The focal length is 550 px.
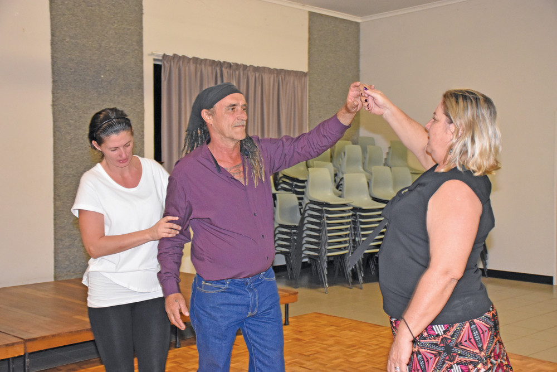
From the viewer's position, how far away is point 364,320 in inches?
203

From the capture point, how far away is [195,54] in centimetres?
703

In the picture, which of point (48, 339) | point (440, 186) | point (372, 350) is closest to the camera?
point (440, 186)

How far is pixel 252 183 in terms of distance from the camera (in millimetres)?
2309

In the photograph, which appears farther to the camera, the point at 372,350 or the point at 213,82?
the point at 213,82

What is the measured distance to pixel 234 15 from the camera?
7.44 m

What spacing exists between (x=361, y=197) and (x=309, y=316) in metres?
2.37

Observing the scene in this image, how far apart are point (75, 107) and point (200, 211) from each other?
165 inches

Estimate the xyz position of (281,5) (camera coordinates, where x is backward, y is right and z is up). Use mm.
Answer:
(-7988, 44, 2607)

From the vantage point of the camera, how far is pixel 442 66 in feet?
26.8

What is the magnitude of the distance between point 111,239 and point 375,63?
7.56 metres

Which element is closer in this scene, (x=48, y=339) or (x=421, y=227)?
(x=421, y=227)

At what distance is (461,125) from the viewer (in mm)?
1665

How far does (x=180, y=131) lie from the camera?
668cm

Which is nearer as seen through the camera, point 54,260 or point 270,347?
point 270,347

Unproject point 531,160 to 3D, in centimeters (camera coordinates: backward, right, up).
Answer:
(-719, 329, 33)

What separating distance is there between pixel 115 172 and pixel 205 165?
0.41 m

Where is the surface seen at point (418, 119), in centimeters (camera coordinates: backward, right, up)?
(-838, 212, 100)

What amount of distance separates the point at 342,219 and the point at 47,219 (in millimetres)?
3359

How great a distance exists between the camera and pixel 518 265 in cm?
734

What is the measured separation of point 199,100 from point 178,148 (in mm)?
4362

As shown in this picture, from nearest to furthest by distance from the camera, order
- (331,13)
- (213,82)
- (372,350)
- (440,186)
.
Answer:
(440,186) → (372,350) → (213,82) → (331,13)

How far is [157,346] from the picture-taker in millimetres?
2244
